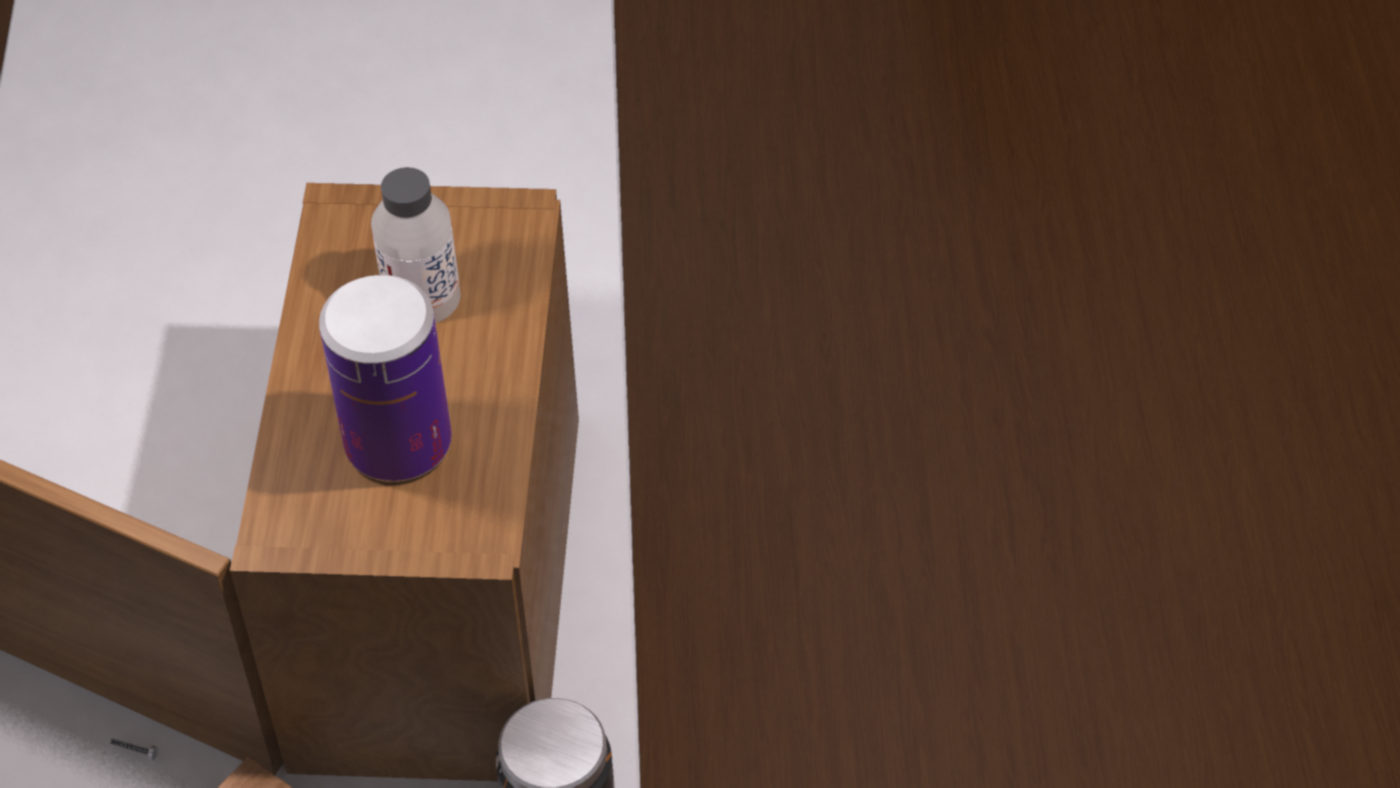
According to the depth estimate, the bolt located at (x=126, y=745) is 1.71 metres from the camera.
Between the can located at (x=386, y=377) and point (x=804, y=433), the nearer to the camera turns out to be the can located at (x=386, y=377).
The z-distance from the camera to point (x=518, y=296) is 1.65 metres.
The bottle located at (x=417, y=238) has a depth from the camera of 1.57 metres.
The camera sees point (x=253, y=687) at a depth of 1.62 metres.
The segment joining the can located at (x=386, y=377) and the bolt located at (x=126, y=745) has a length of 0.40 metres.
